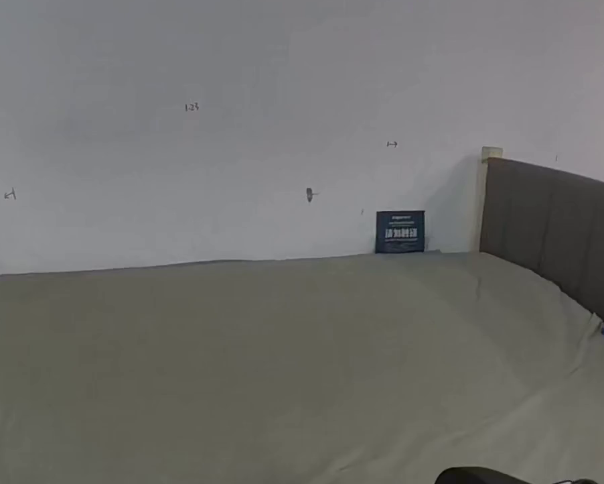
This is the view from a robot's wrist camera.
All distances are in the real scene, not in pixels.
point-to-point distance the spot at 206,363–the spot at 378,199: 83.7 cm
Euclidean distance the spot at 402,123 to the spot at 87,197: 103.4 cm
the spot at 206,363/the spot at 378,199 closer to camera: the spot at 206,363
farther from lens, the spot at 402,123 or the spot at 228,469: the spot at 402,123
